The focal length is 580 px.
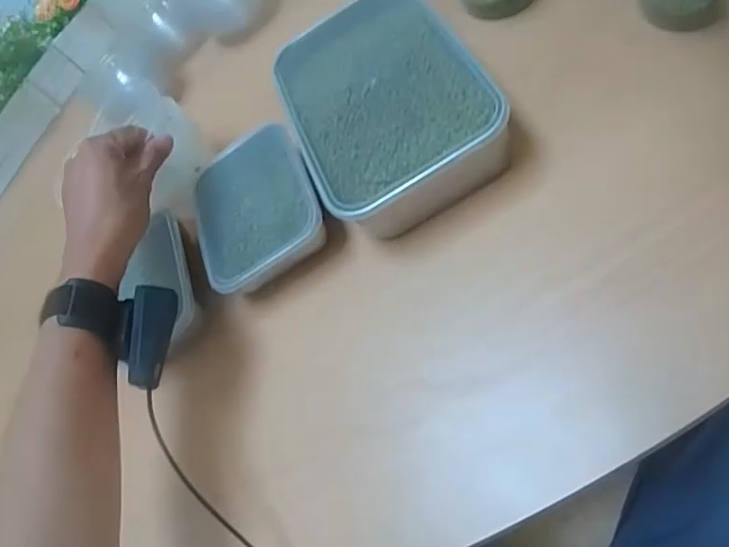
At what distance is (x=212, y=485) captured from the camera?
0.42 metres

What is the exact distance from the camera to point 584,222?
1.266 ft

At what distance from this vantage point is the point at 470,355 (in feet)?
1.24

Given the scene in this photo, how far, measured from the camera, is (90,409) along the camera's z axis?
33.2cm

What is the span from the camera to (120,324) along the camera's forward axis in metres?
0.37

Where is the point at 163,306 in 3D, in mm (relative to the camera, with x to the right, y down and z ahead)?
(-139, 23, 383)

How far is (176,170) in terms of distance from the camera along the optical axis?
49.3 centimetres

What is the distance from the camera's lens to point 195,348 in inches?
18.99

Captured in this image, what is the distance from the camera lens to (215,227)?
19.23 inches

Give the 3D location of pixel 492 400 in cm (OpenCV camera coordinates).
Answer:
(8.1, 8.1, 35.7)

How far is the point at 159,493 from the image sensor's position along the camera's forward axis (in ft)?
1.40
